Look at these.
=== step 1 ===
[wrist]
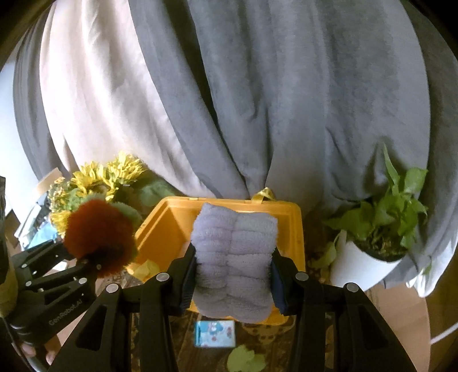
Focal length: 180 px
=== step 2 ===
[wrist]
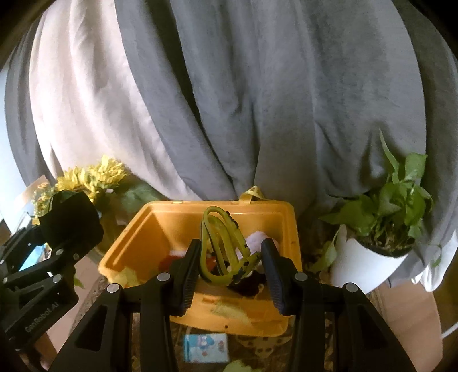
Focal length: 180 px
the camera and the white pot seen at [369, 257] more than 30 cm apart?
no
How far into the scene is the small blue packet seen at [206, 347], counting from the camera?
about 19.5 cm
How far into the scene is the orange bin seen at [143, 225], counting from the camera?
about 31.2 cm
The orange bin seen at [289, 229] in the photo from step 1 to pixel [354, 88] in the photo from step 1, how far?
about 27.2 cm
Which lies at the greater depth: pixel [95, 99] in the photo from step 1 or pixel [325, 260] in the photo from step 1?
pixel [95, 99] in the photo from step 1
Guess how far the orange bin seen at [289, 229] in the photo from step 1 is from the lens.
about 29.1 cm
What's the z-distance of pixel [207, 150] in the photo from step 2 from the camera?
about 29.6 cm
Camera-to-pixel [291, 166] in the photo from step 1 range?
about 27.8 cm
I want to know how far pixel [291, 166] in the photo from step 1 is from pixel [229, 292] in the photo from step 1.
about 23.6 cm
